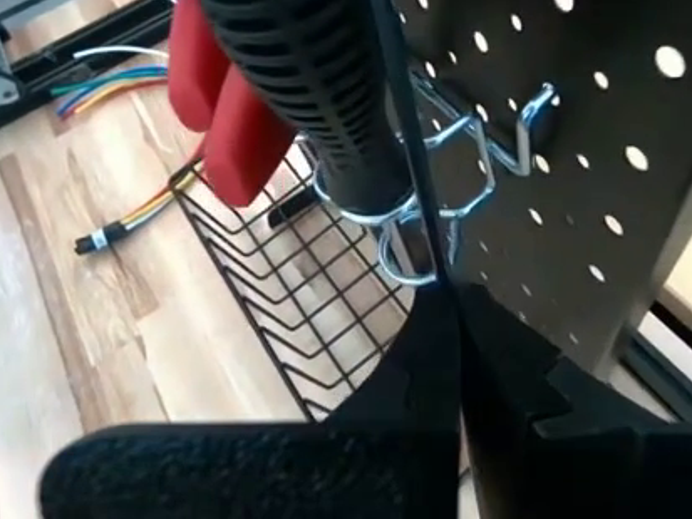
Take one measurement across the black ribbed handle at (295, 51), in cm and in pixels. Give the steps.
Actual size: about 2.5 cm
Opposite edges: (250, 81), (368, 6)
Apparent size = sqrt((368 - 250)^2 + (81 - 6)^2) = 140 px
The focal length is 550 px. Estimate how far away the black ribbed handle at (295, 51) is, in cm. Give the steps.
Distance from the camera = focal length * actual size / apparent size = 550 * 2.5 / 140 = 9.8 cm
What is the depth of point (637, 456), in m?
0.039
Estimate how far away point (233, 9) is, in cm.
8.7
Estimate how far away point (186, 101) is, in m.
0.146
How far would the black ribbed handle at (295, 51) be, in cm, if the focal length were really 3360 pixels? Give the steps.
Distance from the camera = focal length * actual size / apparent size = 3360 * 2.5 / 140 = 60.0 cm
